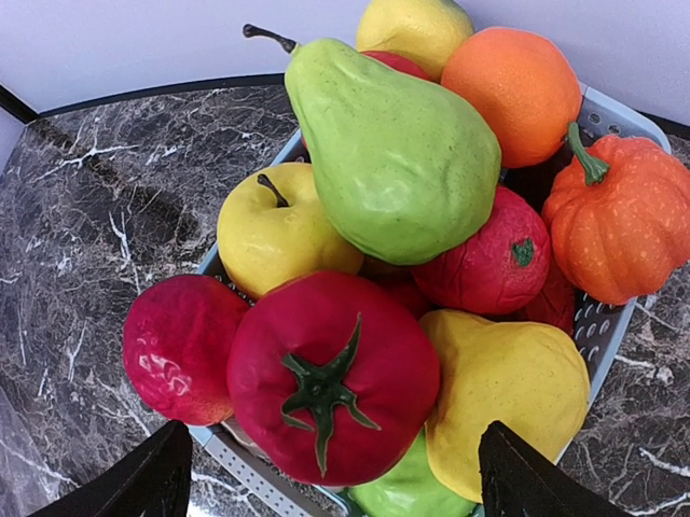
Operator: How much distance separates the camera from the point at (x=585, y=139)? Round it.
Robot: Approx. 0.18 metres.
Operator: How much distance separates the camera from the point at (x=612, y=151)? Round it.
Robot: Approx. 0.13 metres.
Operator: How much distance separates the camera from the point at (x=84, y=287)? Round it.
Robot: Approx. 0.34 metres.
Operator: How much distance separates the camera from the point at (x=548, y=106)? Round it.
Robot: Approx. 0.13 metres.
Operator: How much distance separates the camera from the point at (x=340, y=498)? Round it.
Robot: Approx. 0.17 metres.
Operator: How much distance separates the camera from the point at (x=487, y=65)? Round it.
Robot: Approx. 0.14 metres.
